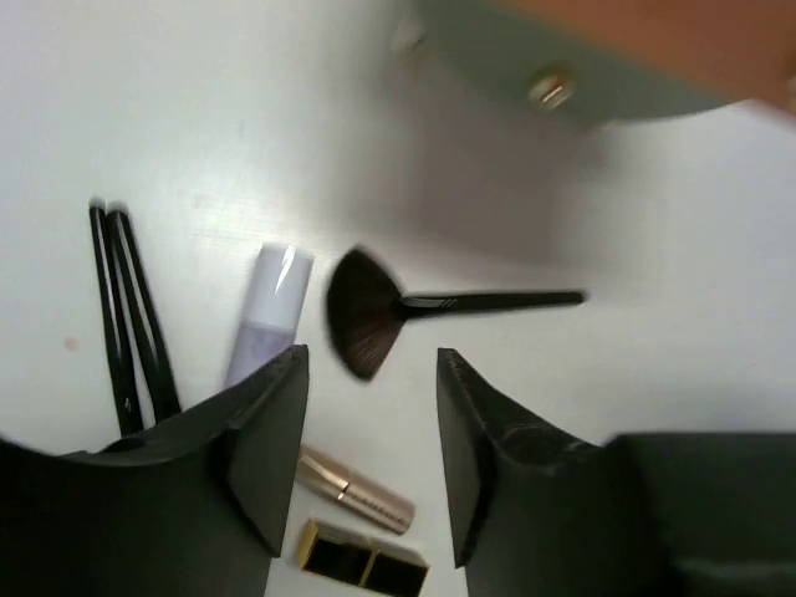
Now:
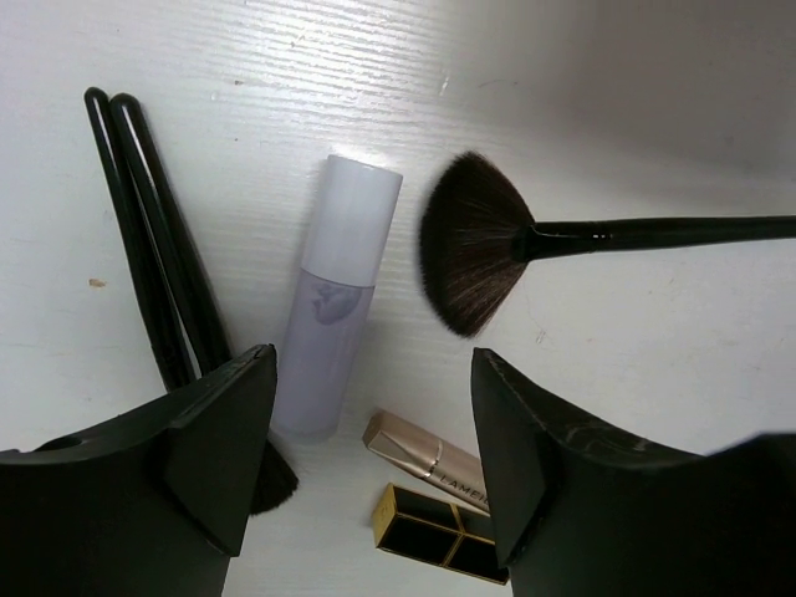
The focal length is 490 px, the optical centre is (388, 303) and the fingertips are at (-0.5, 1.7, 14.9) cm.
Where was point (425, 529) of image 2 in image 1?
[344, 547]
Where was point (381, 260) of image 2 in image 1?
[300, 317]
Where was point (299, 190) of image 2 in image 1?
[237, 274]
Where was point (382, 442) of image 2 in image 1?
[304, 467]
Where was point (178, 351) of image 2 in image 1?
[135, 398]
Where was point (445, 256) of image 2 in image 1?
[346, 316]
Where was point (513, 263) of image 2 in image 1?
[393, 320]
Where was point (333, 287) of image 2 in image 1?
[266, 335]
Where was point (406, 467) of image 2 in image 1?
[323, 491]
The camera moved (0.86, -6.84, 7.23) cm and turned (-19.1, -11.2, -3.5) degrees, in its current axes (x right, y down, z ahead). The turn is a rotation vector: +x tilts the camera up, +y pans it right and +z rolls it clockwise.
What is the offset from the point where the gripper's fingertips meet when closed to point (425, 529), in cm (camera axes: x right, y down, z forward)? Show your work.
In image 1: (344, 547)
Lens distortion: small
With the camera's turn undone = (344, 547) rotated by (19.1, 11.2, 3.5) degrees = (432, 366)
Disparity in y = 366 - 529 = -163 px
Pixels from centre = 366 - 303 = 63 px
Depth = (focal length · move down - pixels from centre · move ahead) / disparity = (490 · (-6.84) - 63 · 7.23) / (-163) = (-3351.6 - 455.49) / (-163) = -3807.09 / (-163) = 23.4 cm
Right of the camera = (x - centre x) · depth / focal length = (425 - 388) · 23.4 / 490 = 1.8 cm
Down from the camera = (y - centre y) · depth / focal length = (529 - 303) · 23.4 / 490 = 10.8 cm
Offset = (right, down, depth) - fingertips = (1.8, 10.8, 23.4) - (-0.5, 1.7, 14.9) = (2.3, 9.1, 8.5) cm
Between the fingers? no
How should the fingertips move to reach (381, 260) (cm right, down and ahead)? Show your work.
In image 1: (300, 317)
Lens distortion: small
With the camera's turn undone = (300, 317) rotated by (19.1, 11.2, 3.5) degrees = (400, 147)
Disparity in y = 147 - 260 = -113 px
Pixels from centre = 147 - 303 = -156 px
Depth = (focal length · move down - pixels from centre · move ahead) / disparity = (490 · (-6.84) - (-156) · 7.23) / (-113) = (-3351.6 - (-1127.88)) / (-113) = -2223.72 / (-113) = 19.7 cm
Right of the camera = (x - centre x) · depth / focal length = (381 - 388) · 19.7 / 490 = -0.3 cm
Down from the camera = (y - centre y) · depth / focal length = (260 - 303) · 19.7 / 490 = -1.7 cm
Offset = (right, down, depth) - fingertips = (-0.3, -1.7, 19.7) - (-0.5, 1.7, 14.9) = (0.2, -3.4, 4.8) cm
Between the fingers? no
